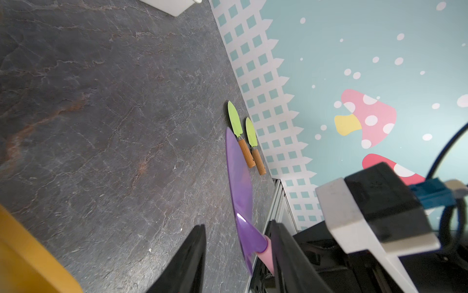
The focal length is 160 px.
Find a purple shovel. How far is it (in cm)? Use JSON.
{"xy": [256, 242], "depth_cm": 14.6}
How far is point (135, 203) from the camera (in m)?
0.22
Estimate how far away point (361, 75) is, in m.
0.49
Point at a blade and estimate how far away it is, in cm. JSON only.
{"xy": [234, 119], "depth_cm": 49.1}
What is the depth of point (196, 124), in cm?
35.1
